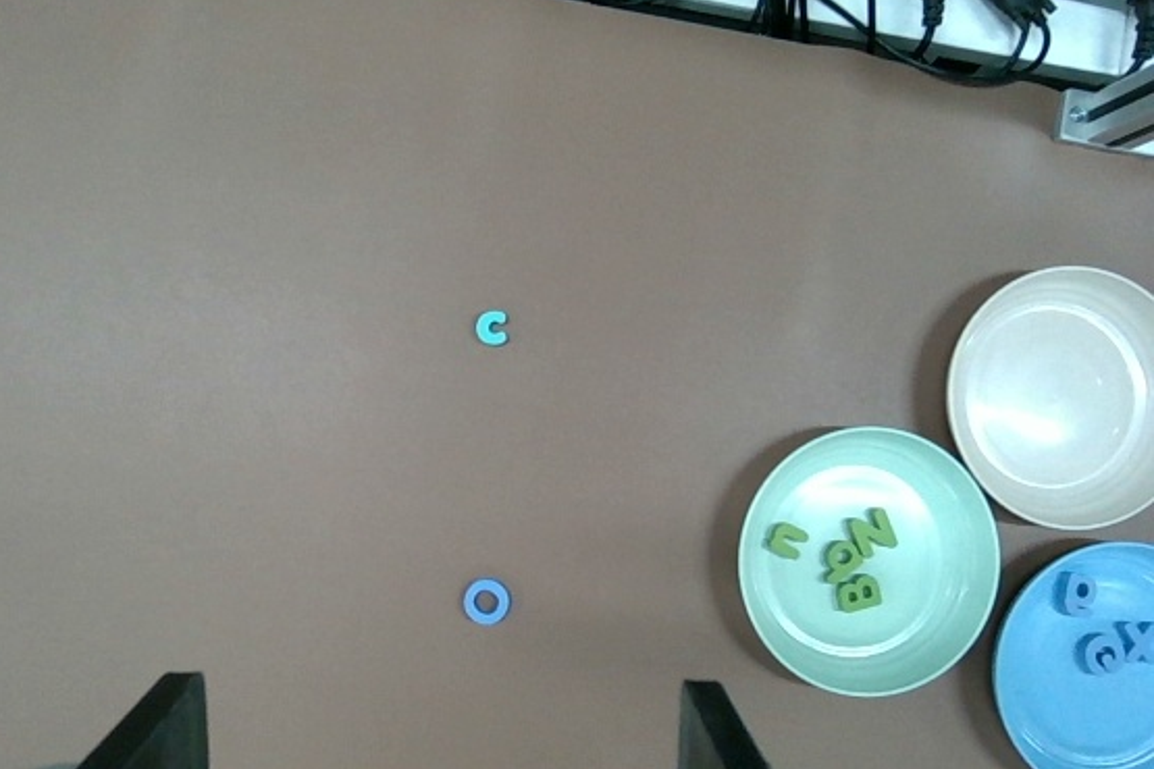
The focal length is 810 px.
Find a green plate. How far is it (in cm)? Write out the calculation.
Location: (870, 555)
Edge pixels: (870, 429), (870, 695)
Size in pixels = 695 − 429 = 266 px
Physical size ≈ 19.5 cm
Distance = focal length × physical size / size in pixels = 810 × 19.5 / 266 = 59.4 cm
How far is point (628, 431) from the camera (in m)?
0.60
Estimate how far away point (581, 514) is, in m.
0.60
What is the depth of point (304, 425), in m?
0.59
